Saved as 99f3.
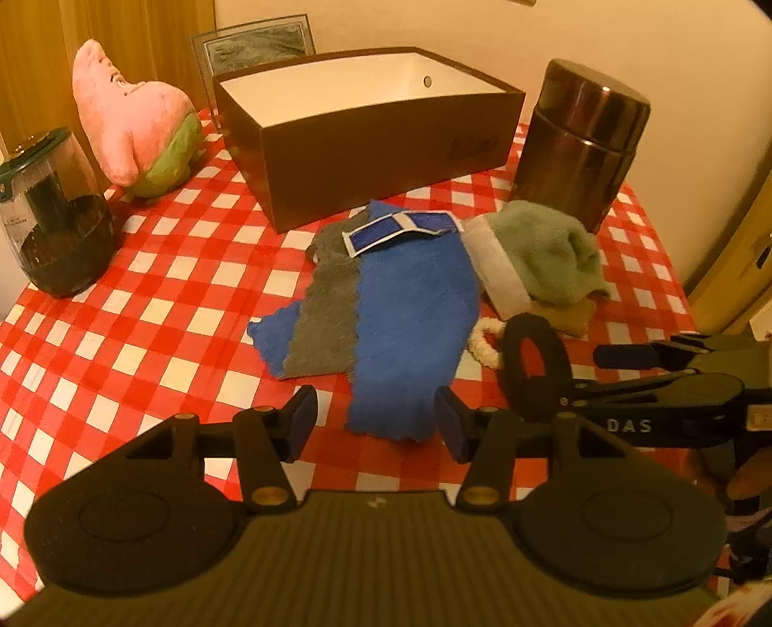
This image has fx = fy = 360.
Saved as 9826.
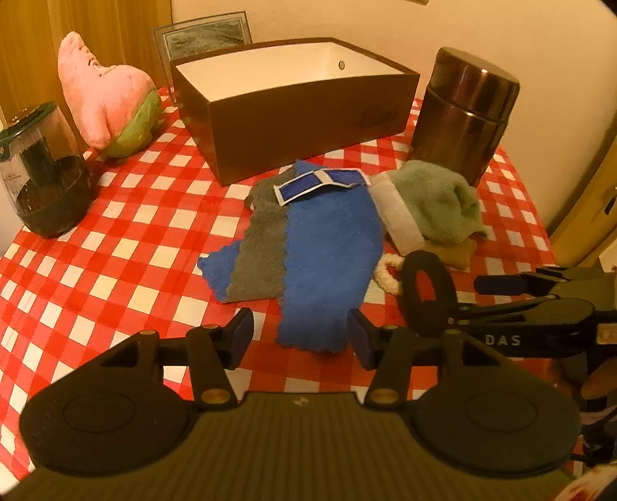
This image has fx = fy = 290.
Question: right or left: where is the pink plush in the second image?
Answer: left

